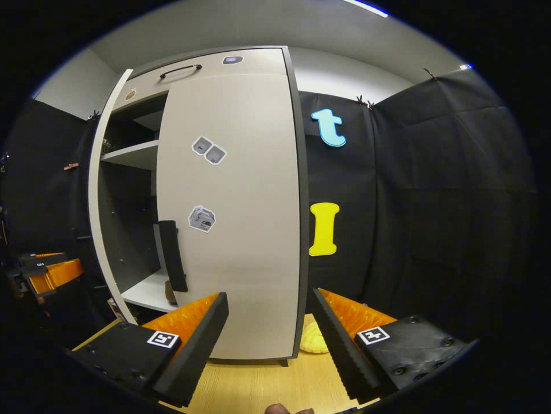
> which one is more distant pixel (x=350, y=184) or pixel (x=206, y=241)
Pixel (x=350, y=184).
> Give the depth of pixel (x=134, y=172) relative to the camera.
Approximately 483 mm.
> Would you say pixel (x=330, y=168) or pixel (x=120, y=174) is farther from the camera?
Pixel (x=330, y=168).
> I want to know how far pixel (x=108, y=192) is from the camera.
Approximately 357 mm.
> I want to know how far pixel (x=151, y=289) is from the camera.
Approximately 425 mm.
